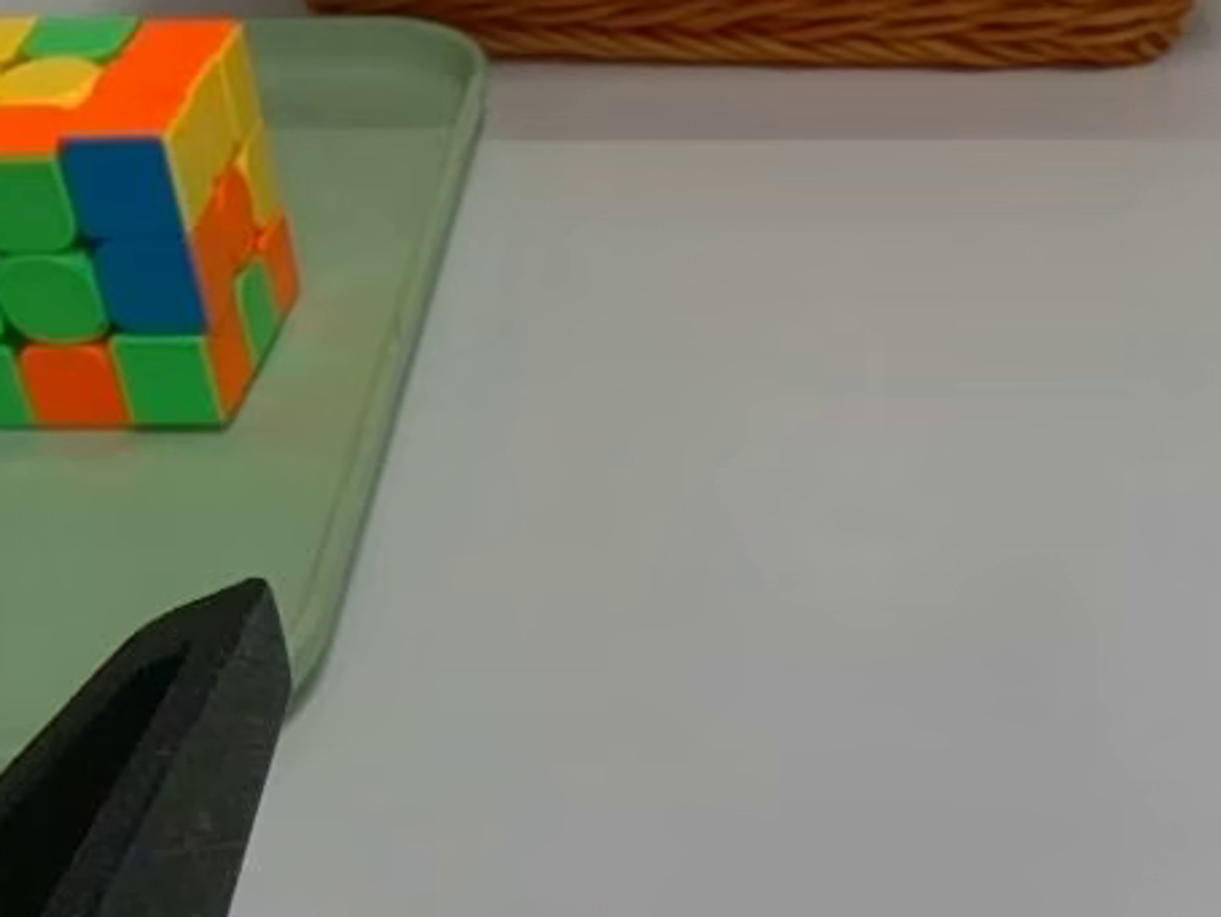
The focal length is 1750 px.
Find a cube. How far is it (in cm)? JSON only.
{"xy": [57, 165], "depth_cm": 28.8}
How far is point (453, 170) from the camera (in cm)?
39.1
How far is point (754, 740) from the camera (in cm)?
26.9
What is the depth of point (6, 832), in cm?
9.2
